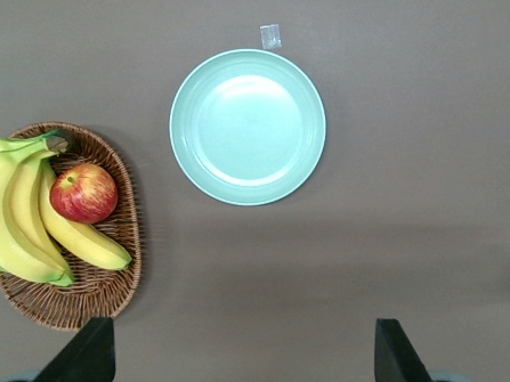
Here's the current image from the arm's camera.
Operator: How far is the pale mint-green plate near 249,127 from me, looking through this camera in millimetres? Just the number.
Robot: 574
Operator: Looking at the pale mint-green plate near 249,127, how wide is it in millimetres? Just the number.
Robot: 198
